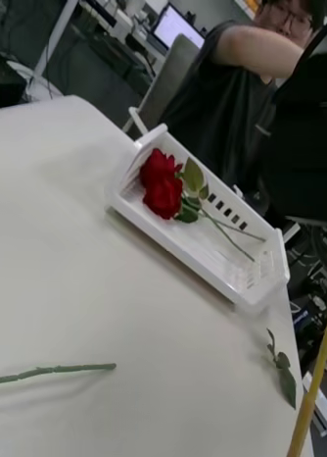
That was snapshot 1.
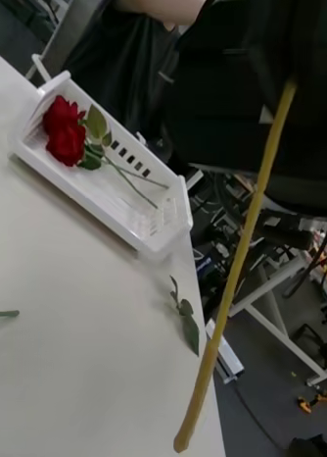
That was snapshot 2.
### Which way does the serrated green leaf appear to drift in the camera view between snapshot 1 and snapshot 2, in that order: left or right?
left

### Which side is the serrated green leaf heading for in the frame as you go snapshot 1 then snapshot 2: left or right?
left

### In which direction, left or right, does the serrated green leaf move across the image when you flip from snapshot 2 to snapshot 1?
right

